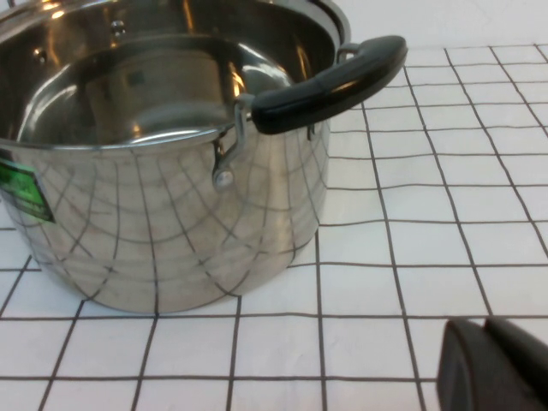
Measured from the camera, the closer of the spot at pixel (270, 222) and the spot at pixel (221, 191) is the spot at pixel (221, 191).
From the look of it, the pot at pixel (171, 171) is 23.8 cm from the camera.
Taking depth into account, the pot at pixel (171, 171) and the spot at pixel (270, 222) are 8.0 cm apart.
The range from the camera to the spot at pixel (423, 79) is 54.3 cm.
The estimated depth of the spot at pixel (305, 140) from the camera is 28.2 cm.
Relative to the camera, the spot at pixel (333, 331) sits at a depth of 31.0 cm.
Seen from the camera, the spot at pixel (430, 26) lies at a depth of 59.0 cm.
Seen from the camera, the spot at pixel (302, 360) lies at a depth of 29.6 cm.
